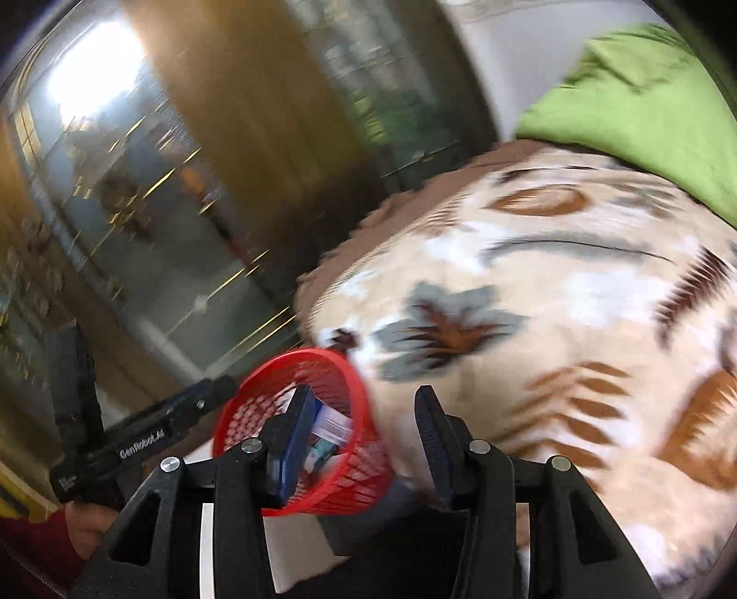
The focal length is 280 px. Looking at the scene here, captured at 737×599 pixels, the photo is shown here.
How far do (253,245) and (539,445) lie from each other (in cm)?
77.9

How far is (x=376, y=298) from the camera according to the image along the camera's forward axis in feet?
1.14

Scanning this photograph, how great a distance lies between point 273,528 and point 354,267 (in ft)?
1.47

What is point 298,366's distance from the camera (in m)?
0.35

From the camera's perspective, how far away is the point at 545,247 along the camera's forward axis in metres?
0.27

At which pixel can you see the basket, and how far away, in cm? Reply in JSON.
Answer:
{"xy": [349, 483], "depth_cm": 22.3}

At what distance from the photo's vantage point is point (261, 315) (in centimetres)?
84.5

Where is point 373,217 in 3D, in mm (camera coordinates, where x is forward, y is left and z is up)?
(515, -19, 192)

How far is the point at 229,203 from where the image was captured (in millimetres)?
652

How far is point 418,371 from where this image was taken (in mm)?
249

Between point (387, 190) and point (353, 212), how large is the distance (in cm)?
13.3

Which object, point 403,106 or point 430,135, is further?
point 430,135

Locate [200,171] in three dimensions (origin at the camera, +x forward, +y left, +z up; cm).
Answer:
(57.5, 42.6, 38.4)

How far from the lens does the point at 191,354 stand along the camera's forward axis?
0.79 meters

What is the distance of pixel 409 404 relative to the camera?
234 millimetres

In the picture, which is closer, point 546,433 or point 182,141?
point 546,433

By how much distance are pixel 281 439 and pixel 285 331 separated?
0.85 m

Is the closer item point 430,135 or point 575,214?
point 575,214
